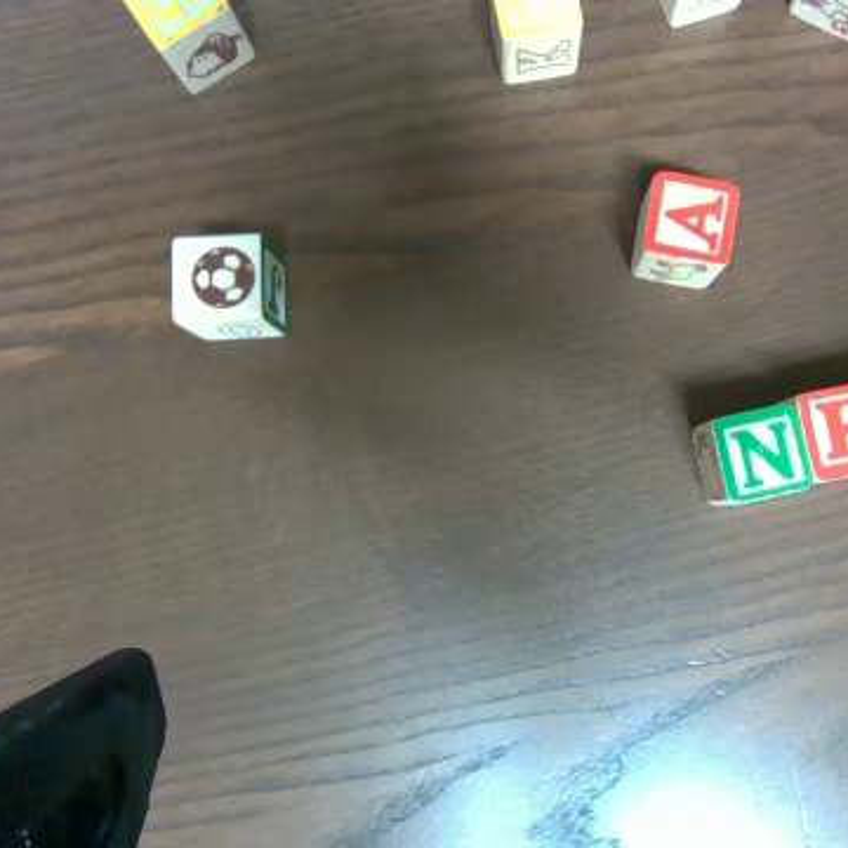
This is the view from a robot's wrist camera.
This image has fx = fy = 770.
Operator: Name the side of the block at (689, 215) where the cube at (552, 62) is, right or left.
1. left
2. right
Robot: 1.
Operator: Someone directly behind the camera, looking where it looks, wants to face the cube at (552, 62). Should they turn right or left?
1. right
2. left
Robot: 1.
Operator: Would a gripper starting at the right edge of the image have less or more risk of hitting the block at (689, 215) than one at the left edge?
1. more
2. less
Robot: 1.
